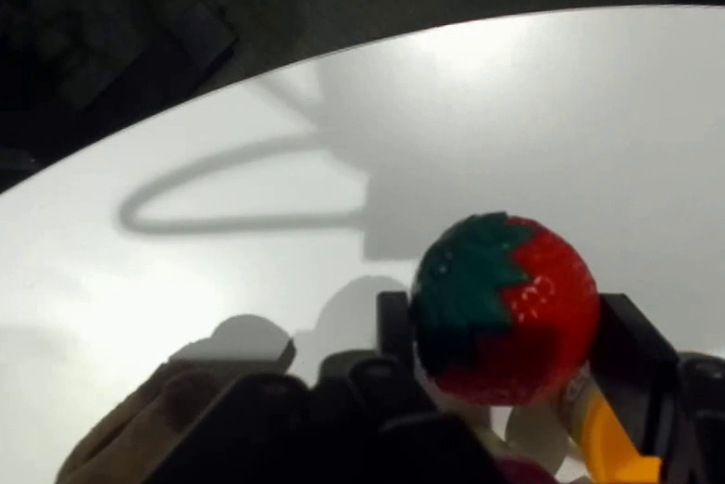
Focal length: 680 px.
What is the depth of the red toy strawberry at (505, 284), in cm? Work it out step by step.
Actual size ≈ 4.4 cm
Edges: (505, 213), (505, 405)
Size in pixels = 405 - 213 = 192 px
Depth = focal length · actual size / size in pixels = 680 · 4.4 / 192 = 15.6 cm
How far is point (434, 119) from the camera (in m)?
0.254
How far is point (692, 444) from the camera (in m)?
0.099
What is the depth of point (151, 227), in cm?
24.8
